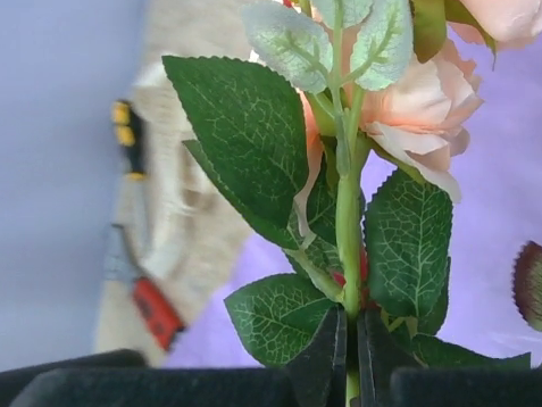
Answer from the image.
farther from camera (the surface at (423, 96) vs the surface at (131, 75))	the surface at (131, 75)
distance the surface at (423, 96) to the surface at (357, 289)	5.1 cm
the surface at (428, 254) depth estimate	12.2 cm
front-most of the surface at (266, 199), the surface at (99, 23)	the surface at (266, 199)
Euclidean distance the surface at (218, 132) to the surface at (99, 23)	60.7 cm
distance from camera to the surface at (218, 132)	11.3 cm
